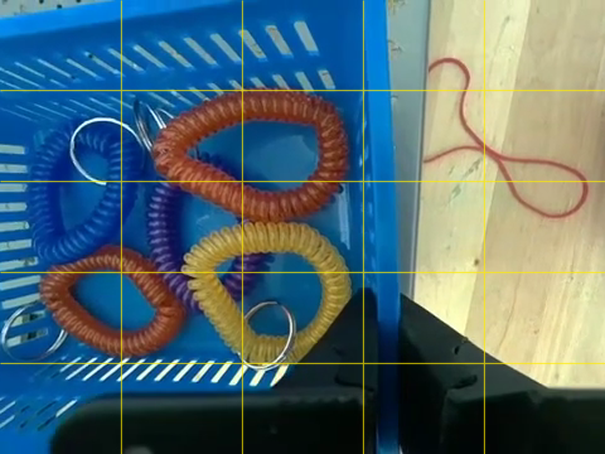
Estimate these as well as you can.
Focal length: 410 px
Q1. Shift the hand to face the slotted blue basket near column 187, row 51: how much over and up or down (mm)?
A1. left 62 / up 66

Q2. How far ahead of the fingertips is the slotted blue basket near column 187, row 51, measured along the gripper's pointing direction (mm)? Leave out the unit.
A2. 51

